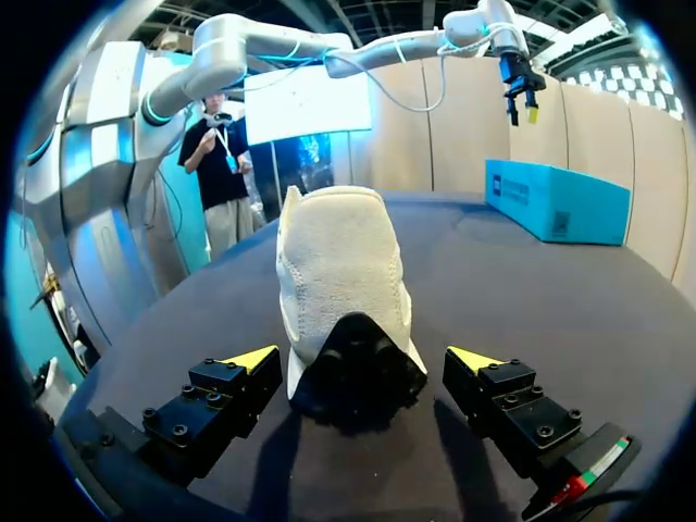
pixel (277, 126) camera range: 58.0 inches.
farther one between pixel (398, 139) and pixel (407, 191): Pixel (398, 139).
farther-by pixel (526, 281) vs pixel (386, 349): 5.5 inches.
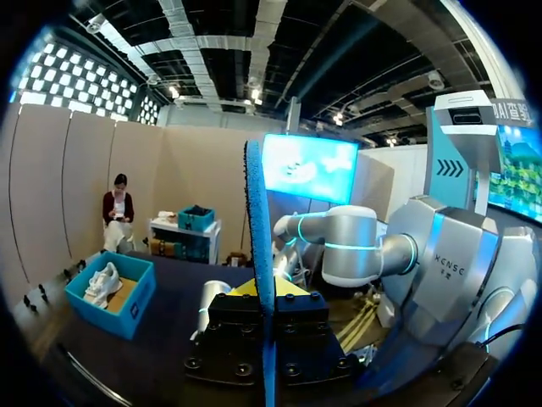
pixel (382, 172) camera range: 93.3 inches.
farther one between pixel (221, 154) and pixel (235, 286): Pixel (221, 154).
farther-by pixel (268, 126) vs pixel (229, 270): 231.7 inches.
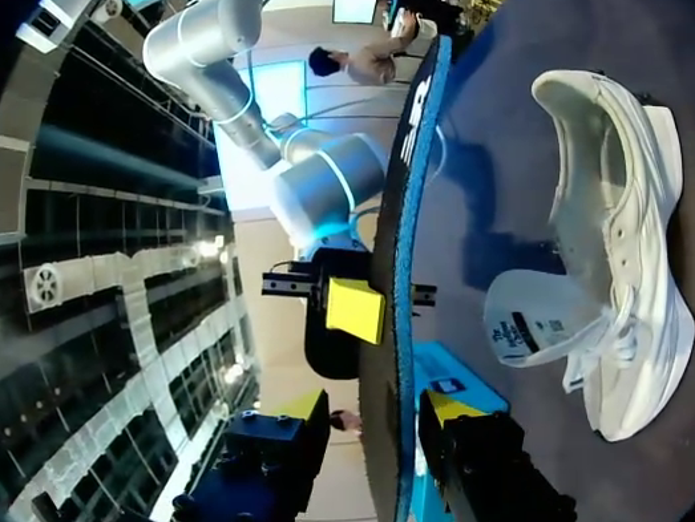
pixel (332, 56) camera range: 60.2 inches.
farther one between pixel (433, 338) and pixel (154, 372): Pixel (154, 372).
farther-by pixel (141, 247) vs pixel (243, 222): 69.5 inches.
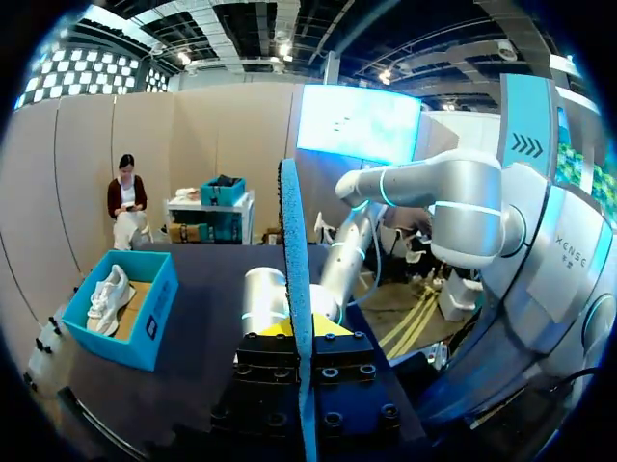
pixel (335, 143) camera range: 65.2 inches.
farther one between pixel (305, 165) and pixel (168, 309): Pixel (305, 165).
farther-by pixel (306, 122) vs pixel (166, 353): 50.4 inches.
